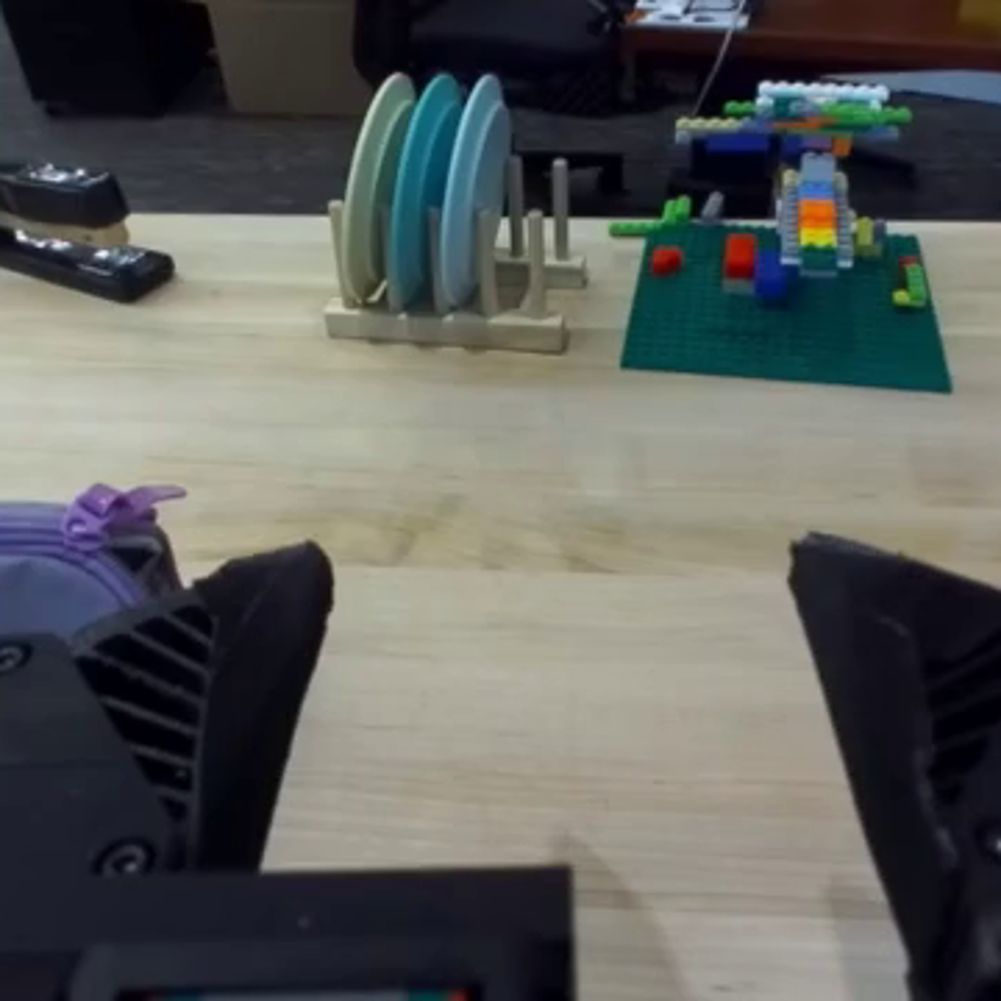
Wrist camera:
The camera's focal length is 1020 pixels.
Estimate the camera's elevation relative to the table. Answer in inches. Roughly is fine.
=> 11 in
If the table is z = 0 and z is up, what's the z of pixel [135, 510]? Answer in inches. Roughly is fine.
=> 3 in
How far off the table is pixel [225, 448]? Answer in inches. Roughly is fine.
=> 0 in
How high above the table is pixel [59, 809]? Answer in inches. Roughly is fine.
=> 8 in
